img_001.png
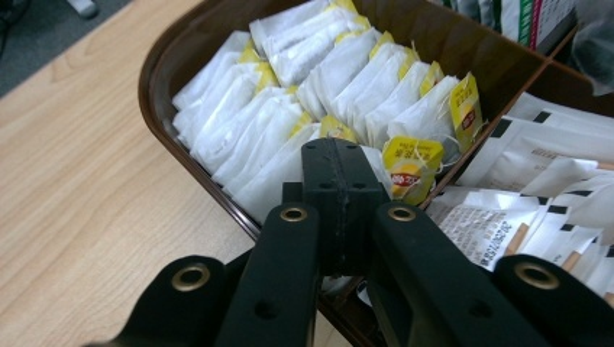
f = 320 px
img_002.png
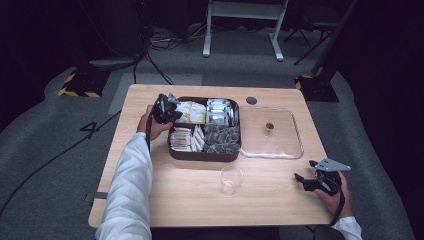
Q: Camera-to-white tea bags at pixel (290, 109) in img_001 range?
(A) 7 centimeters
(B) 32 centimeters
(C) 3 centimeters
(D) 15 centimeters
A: (D)
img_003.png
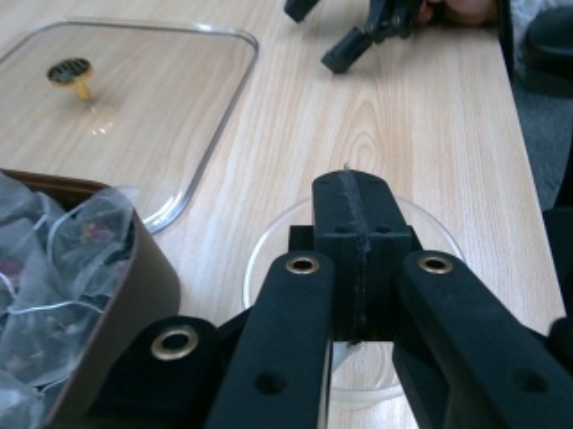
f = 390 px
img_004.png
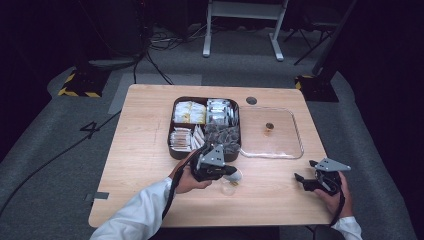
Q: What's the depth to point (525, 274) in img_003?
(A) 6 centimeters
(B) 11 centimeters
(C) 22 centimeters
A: (C)
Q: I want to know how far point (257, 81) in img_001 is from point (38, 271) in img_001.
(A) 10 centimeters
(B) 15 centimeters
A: (B)
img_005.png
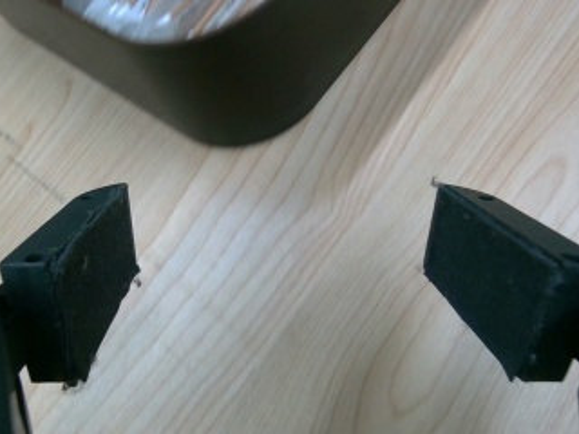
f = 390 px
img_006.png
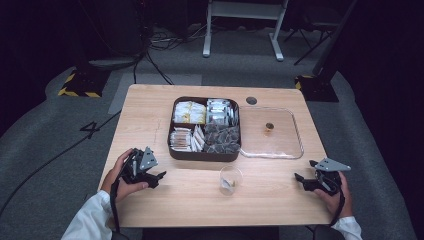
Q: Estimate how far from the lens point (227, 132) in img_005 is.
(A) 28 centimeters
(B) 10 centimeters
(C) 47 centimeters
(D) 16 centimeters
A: (D)
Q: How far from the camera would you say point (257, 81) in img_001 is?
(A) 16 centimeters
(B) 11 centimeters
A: (A)
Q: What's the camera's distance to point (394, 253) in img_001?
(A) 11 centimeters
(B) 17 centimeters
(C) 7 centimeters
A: (C)
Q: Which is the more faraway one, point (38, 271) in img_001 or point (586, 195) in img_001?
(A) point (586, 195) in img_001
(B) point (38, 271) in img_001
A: (B)
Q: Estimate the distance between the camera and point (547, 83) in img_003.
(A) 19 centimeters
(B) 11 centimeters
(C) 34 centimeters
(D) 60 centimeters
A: (C)
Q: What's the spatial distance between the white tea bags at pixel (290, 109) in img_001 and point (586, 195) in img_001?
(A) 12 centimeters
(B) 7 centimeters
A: (A)
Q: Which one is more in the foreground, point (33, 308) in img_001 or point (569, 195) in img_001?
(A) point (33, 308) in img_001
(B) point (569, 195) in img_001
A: (B)
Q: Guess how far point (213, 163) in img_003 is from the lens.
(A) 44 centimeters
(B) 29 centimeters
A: (B)
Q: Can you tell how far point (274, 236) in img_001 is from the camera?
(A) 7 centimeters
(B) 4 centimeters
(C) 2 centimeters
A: (A)
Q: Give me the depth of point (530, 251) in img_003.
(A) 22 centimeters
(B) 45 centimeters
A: (A)
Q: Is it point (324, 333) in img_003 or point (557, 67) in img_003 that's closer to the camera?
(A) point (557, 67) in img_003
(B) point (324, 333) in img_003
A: (B)
